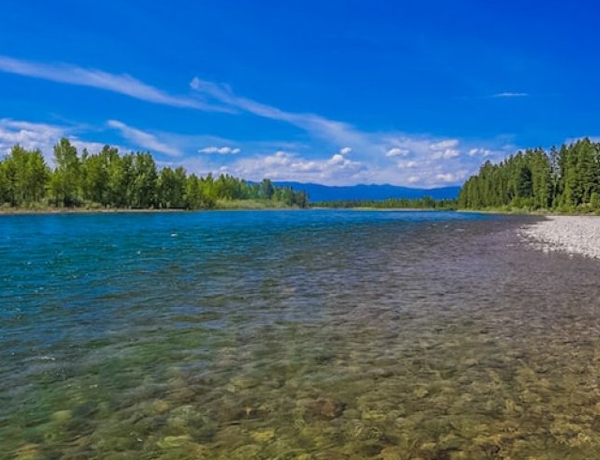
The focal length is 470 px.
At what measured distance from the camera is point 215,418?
686cm

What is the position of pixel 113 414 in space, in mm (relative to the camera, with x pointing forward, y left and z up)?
(7039, 2726, -2732)

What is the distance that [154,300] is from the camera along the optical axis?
50.9 feet

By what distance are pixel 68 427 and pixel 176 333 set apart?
488cm

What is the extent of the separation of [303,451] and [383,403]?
6.22 feet

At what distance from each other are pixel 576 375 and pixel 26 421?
9.07m

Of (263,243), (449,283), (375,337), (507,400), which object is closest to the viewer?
(507,400)

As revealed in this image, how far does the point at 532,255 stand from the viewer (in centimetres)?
2877

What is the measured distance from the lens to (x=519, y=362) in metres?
8.98

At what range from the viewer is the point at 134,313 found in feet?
45.1

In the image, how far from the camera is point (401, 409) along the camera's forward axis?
6.99 metres

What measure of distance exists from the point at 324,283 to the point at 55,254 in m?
18.8

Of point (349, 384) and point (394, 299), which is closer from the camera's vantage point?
point (349, 384)

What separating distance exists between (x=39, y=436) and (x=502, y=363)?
25.8 feet

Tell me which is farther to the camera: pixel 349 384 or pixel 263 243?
pixel 263 243

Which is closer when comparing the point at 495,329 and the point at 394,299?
the point at 495,329

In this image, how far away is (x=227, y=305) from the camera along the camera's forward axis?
1482 centimetres

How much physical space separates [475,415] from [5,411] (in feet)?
22.9

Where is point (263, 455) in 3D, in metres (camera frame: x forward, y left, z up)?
(5.78, 0.44, -2.81)

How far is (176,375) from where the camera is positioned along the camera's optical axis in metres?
8.58

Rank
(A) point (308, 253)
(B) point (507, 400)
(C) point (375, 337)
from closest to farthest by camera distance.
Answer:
(B) point (507, 400) → (C) point (375, 337) → (A) point (308, 253)

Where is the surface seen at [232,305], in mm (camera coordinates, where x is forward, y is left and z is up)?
(14820, 2078, -2406)

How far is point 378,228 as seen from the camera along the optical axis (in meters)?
68.3
